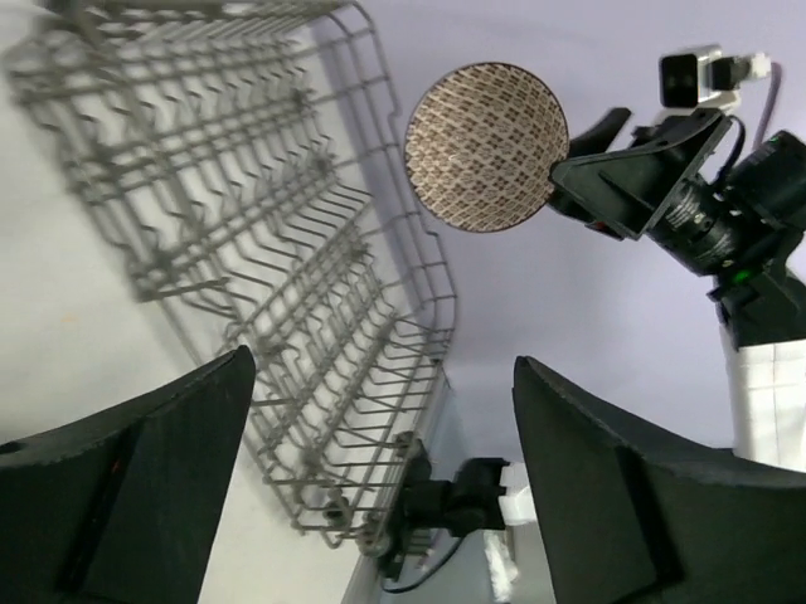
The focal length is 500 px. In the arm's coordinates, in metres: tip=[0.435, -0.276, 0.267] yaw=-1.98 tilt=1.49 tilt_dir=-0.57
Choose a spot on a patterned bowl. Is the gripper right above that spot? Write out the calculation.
Patterned bowl: at (488, 150)
Going straight down, the gripper lands: left of the picture
Error right in the picture ≈ 0.115 m
Error up in the picture ≈ 0.196 m
Picture right, in the arm's axes = (cos(yaw), sin(yaw)) = (cos(-1.98), sin(-1.98)) = (-0.398, -0.917)
Picture up, in the arm's axes = (-sin(yaw), cos(yaw)) = (0.917, -0.398)
Move = error right · picture right + error up · picture up = 0.115 · (-0.398, -0.917) + 0.196 · (0.917, -0.398) = (0.134, -0.183) m
New position = tip + move = (0.435, -0.276) + (0.134, -0.183) = (0.569, -0.459) m
Distance to move = √(0.134² + (-0.183)²) = 0.227 m
Lined up (within 0.02 m)? 0.227 ≥ 0.02, so no
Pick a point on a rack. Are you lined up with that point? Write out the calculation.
Rack: at (253, 189)
Going straight down, the gripper lands: left of the picture
Error right in the picture ≈ 0.142 m
Error up in the picture ≈ 0.285 m
Picture right, in the arm's axes = (cos(yaw), sin(yaw)) = (cos(-1.98), sin(-1.98)) = (-0.398, -0.917)
Picture up, in the arm's axes = (-sin(yaw), cos(yaw)) = (0.917, -0.398)
Move = error right · picture right + error up · picture up = 0.142 · (-0.398, -0.917) + 0.285 · (0.917, -0.398) = (0.205, -0.244) m
New position = tip + move = (0.435, -0.276) + (0.205, -0.244) = (0.640, -0.520) m
Distance to move = √(0.205² + (-0.244)²) = 0.319 m
Lined up (within 0.02 m)? 0.319 ≥ 0.02, so no
